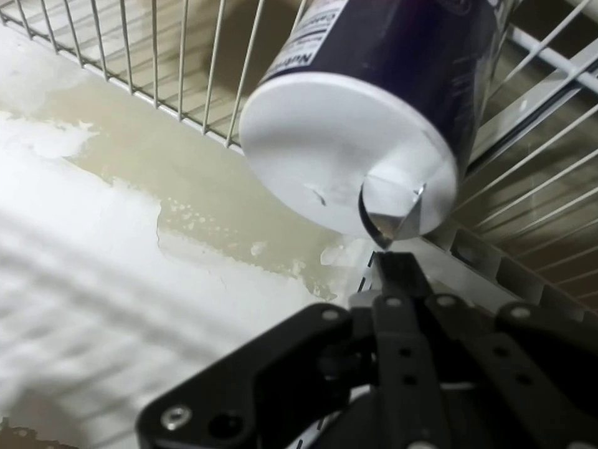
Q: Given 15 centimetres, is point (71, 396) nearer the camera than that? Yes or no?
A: No.
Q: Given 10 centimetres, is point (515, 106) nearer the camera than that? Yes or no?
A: No.
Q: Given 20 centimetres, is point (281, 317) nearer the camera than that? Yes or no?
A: No.
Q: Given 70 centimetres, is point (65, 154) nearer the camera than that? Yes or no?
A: Yes.
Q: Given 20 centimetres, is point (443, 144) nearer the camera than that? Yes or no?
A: Yes.
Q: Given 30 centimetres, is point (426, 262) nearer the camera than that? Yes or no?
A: No.
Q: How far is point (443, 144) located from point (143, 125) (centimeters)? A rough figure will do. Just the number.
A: 38
